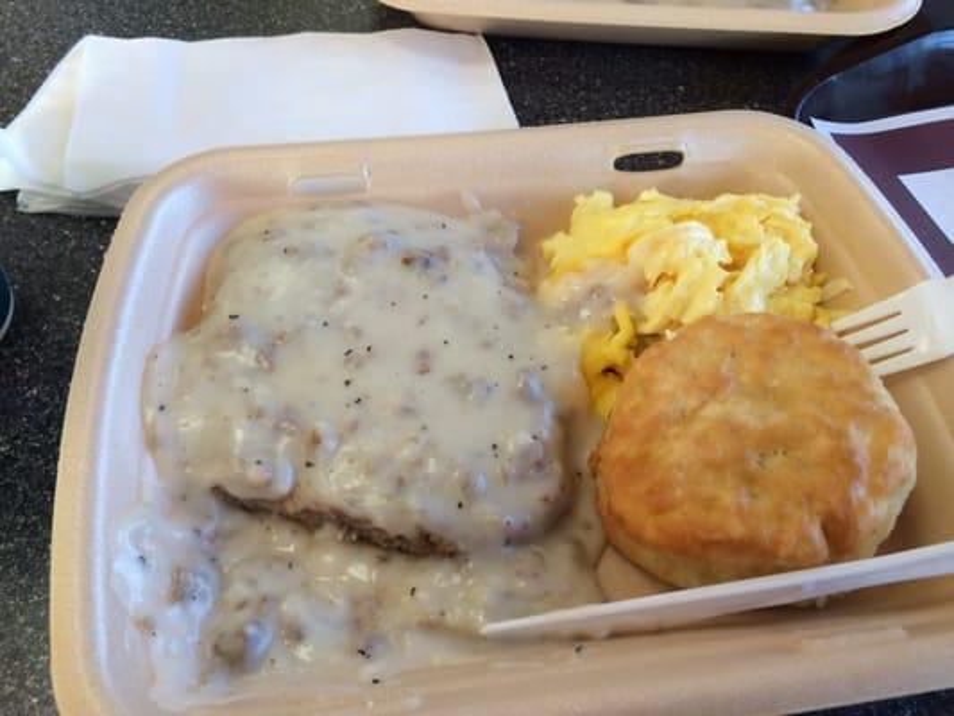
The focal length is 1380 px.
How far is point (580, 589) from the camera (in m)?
0.37
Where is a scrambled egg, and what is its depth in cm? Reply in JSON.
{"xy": [679, 269], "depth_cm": 40.4}
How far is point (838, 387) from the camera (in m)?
0.36
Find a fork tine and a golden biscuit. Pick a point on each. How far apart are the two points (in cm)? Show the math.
Fork tine: pixel (868, 314), depth ≈ 39.1 cm
Golden biscuit: pixel (752, 453), depth ≈ 35.5 cm
Difference across the image ≈ 5.5 cm
Depth difference = 39.1 - 35.5 = 3.6 cm
Total distance = sqrt(difference across the image^2 + depth difference^2) = sqrt(5.5^2 + 3.6^2) = 6.6 cm
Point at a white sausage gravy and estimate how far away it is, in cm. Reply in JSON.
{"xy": [357, 455], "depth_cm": 36.8}
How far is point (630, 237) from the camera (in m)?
0.41
